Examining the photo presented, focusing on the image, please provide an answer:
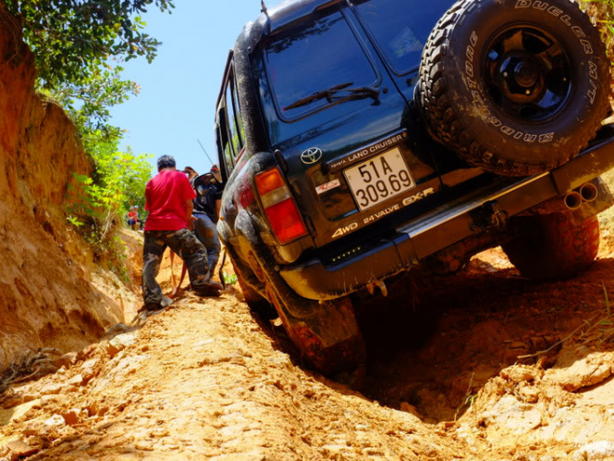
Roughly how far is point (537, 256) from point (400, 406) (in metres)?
1.55

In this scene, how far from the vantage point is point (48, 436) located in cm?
231

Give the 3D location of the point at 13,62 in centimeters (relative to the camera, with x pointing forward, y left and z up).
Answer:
(658, 346, 198)

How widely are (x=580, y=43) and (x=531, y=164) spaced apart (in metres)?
0.67

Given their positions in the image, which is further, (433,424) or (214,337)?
(214,337)

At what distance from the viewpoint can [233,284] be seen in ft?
26.7

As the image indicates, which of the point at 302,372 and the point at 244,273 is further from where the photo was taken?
the point at 244,273

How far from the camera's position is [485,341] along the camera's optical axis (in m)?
3.35

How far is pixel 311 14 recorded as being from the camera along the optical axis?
128 inches

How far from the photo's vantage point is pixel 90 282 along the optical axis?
8.03 m

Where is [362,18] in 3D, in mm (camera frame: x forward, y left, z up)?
(3262, -320, 1231)

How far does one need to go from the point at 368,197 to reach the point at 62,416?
1841 mm

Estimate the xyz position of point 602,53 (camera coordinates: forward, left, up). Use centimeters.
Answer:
(283, -149, 89)

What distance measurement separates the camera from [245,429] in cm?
213

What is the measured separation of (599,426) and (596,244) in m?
1.97

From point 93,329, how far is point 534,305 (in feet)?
15.6

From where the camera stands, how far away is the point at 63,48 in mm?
6968

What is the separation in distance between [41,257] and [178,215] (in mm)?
1524

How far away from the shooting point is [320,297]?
2936 mm

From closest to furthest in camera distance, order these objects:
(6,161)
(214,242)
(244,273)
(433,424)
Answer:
(433,424)
(244,273)
(6,161)
(214,242)

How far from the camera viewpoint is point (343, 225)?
116 inches

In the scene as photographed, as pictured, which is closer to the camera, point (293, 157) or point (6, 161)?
point (293, 157)

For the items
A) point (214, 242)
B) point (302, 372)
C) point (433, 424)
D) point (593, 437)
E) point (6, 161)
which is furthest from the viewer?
point (214, 242)
